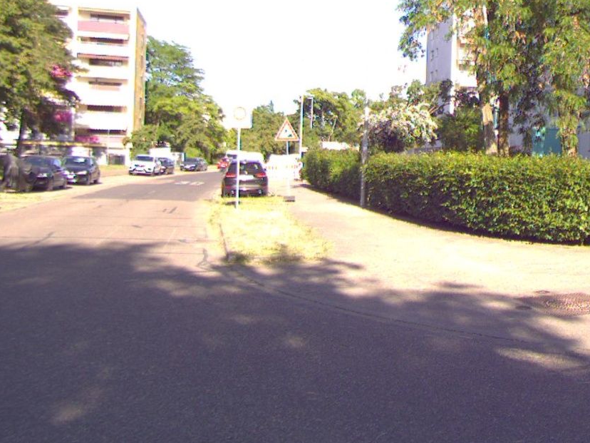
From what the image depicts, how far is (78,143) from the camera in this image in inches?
3196

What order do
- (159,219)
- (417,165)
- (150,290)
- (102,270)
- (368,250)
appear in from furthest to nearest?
(159,219) > (417,165) > (368,250) > (102,270) > (150,290)

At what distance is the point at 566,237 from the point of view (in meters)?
12.8

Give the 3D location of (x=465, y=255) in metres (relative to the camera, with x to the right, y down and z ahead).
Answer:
(2.82, 0.55, 11.37)

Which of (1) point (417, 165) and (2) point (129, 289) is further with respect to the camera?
(1) point (417, 165)

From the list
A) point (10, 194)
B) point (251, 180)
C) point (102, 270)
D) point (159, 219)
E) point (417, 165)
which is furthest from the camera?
point (251, 180)

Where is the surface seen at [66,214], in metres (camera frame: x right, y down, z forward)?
(-5.46, -0.20, 18.60)

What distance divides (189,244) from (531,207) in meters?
6.36

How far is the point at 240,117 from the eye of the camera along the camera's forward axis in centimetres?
2066

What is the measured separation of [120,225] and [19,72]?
27.7 m

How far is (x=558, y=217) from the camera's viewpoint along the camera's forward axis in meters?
12.3

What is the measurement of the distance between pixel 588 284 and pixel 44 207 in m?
16.1

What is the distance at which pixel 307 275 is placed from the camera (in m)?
9.97

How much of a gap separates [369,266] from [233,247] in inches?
103

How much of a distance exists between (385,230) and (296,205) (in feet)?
25.4

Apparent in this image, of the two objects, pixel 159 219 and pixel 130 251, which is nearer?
pixel 130 251

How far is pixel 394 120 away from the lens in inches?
1888

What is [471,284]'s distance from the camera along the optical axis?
29.3ft

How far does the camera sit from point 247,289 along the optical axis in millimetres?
8988

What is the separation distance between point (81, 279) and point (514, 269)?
5.86 meters

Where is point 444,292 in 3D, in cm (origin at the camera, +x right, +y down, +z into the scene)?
(186, 84, 854)

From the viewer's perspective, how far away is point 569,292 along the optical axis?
27.3ft

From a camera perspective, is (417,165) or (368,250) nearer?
(368,250)
